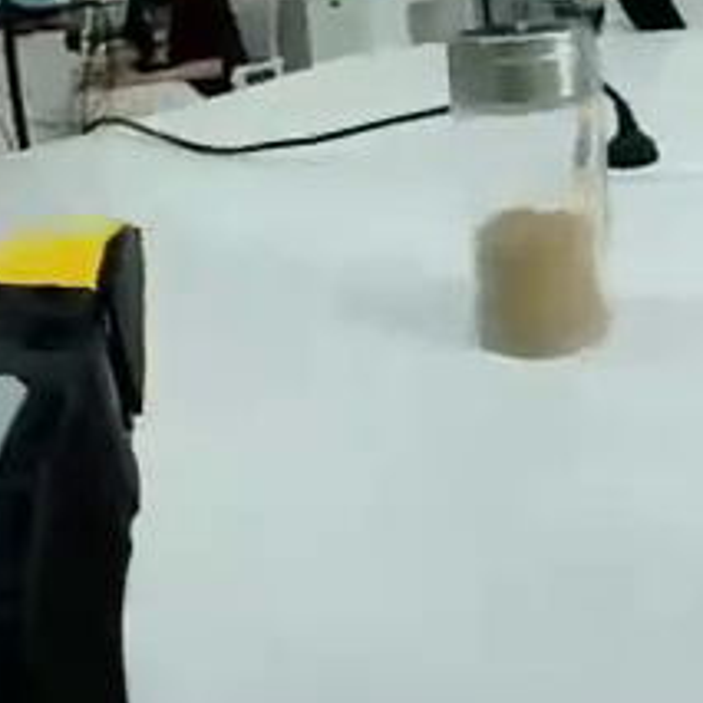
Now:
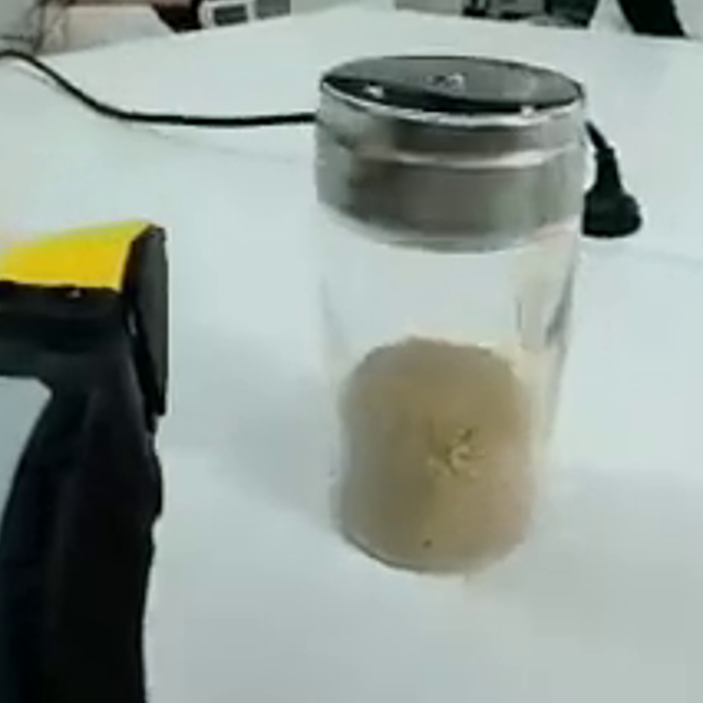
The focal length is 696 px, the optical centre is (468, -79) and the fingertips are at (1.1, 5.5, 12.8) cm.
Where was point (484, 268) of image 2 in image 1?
[550, 123]
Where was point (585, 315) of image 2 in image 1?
[620, 213]
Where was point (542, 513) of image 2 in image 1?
[608, 324]
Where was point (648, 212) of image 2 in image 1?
[664, 148]
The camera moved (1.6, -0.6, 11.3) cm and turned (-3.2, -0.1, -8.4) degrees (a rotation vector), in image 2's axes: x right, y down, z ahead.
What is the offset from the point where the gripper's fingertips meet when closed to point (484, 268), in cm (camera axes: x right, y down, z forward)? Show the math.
In image 1: (550, 123)
Lens distortion: too large to triangulate
Depth ≈ 11.2 cm
Right of the camera ≈ 0.3 cm
Down from the camera ≈ 6.1 cm
Offset = (right, down, depth) − fingertips = (0.3, 6.1, 11.2) − (1.1, 5.5, 12.8) = (-0.8, 0.6, -1.6) cm
Is that point where the fingertips would close? yes
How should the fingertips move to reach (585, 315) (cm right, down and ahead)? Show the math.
In image 1: (620, 213)
Lens distortion: too large to triangulate
Depth ≈ 24.1 cm
Right of the camera ≈ 4.6 cm
Down from the camera ≈ 15.6 cm
Offset = (right, down, depth) − fingertips = (4.6, 15.6, 24.1) − (1.1, 5.5, 12.8) = (3.5, 10.1, 11.3) cm
Is that point where the fingertips would close? no
